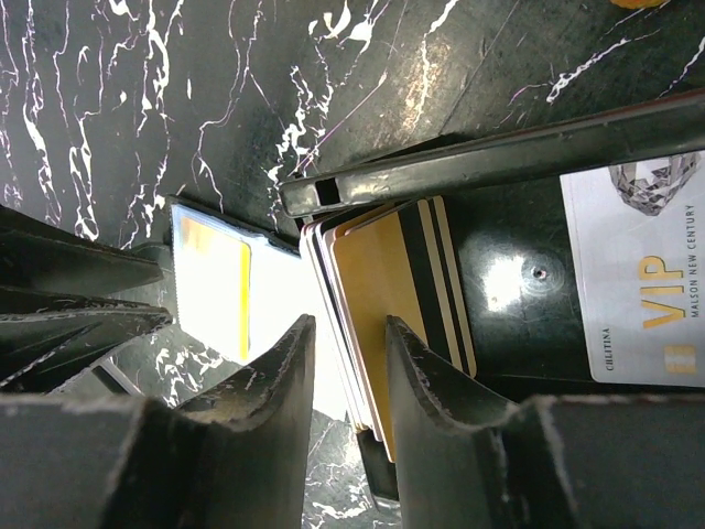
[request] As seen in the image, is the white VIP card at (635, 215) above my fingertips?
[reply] Yes.
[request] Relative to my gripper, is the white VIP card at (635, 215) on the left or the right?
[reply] Should be right.
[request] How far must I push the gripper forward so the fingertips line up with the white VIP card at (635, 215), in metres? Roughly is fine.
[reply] Roughly 0.03m.
